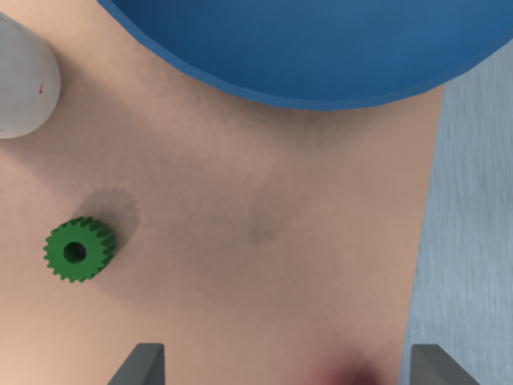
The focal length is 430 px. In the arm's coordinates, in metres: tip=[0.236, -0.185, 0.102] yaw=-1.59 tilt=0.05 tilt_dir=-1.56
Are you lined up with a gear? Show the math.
Gear: pixel (69, 252)
Going straight down, the gripper lands at: (272, 312)
Offset right in the picture ~ -0.078 m
Offset up in the picture ~ 0.029 m
Picture right, in the arm's axes = (cos(yaw), sin(yaw)) = (cos(-1.59), sin(-1.59)) = (-0.019, -1.000)
Picture up, in the arm's axes = (-sin(yaw), cos(yaw)) = (1.000, -0.019)
Move = offset right * picture right + offset up * picture up = -0.078 * (-0.019, -1.000) + 0.029 * (1.000, -0.019) = (0.030, 0.077) m
Goal = tip + move = (0.236, -0.185) + (0.030, 0.077) = (0.266, -0.108) m
Distance to move = sqrt(0.030**2 + 0.077**2) = 0.083 m
Lined up (within 0.02 m)? 0.083 >= 0.02, so no
